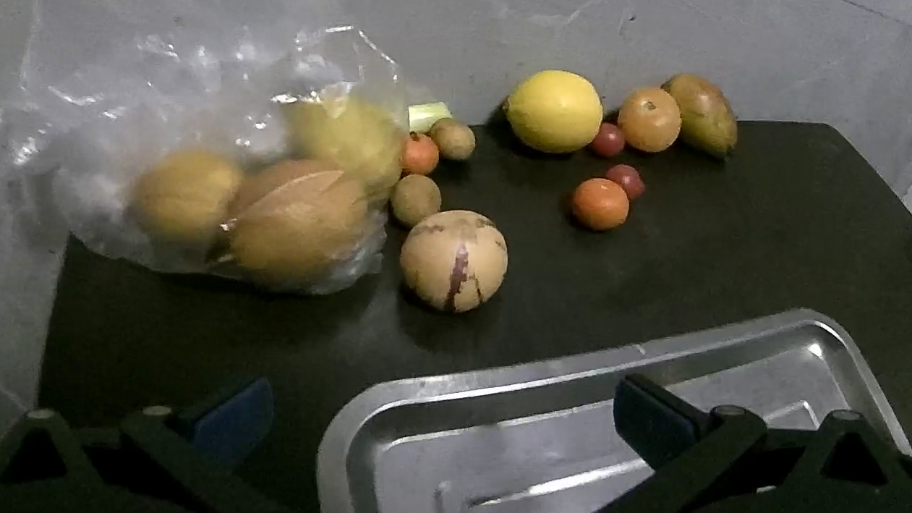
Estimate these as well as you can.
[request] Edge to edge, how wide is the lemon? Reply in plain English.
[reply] That'd be about 0.061 m.
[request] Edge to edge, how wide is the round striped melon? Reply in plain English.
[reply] That'd be about 0.047 m.
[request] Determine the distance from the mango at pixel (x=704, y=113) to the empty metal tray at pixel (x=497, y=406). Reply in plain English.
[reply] About 0.264 m, straight-line.
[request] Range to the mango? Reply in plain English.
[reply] I'd estimate 0.339 m.
